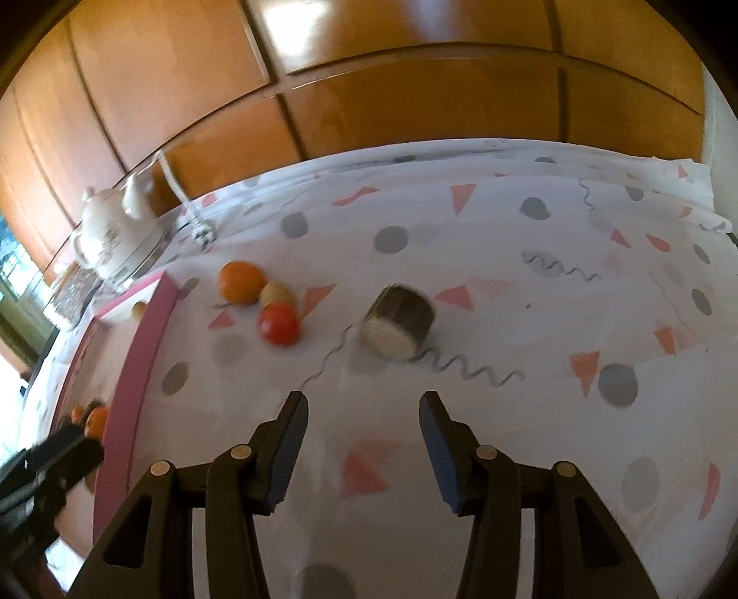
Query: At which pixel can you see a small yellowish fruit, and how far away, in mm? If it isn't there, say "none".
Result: (277, 295), 195 millimeters
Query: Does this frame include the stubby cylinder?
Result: yes
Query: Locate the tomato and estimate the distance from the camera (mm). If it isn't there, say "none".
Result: (279, 324), 174 millimeters
